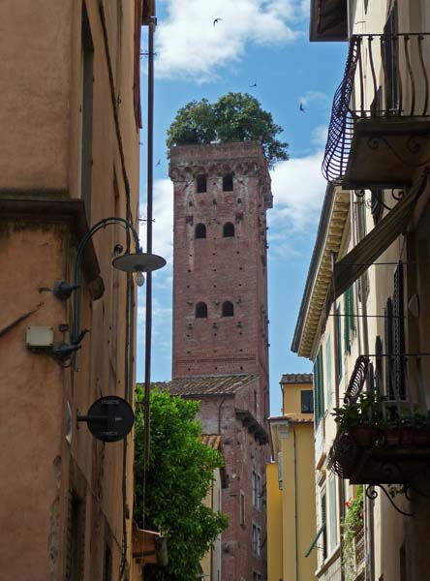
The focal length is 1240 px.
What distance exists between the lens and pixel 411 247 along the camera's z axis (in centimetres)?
1291

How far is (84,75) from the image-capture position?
1148 centimetres

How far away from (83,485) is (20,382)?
261cm

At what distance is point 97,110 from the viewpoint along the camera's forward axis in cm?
1198

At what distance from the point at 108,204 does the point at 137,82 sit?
7174 millimetres

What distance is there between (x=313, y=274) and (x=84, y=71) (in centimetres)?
1756

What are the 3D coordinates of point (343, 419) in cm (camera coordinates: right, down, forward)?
(118, 119, 1138)

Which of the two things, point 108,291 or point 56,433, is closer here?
point 56,433

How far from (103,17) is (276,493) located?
40.7 meters

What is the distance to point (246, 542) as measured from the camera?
72438mm

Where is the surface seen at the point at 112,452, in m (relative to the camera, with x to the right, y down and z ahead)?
(-1.25, 1.98, 15.14)

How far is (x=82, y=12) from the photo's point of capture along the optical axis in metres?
10.5

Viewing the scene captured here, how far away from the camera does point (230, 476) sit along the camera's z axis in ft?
236

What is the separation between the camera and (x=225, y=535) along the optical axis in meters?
69.8

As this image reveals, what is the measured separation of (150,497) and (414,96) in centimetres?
2042

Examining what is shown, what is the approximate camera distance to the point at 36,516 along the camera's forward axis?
26.9ft

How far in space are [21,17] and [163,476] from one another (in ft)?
73.9

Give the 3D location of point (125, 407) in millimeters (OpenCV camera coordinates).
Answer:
(-752, 979, 10383)

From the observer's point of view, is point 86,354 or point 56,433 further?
point 86,354

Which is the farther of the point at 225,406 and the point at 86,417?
the point at 225,406

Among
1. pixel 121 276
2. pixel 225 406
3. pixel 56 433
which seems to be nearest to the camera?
pixel 56 433

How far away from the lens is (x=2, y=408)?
8398 mm

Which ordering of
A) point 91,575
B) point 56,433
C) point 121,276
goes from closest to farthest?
point 56,433, point 91,575, point 121,276
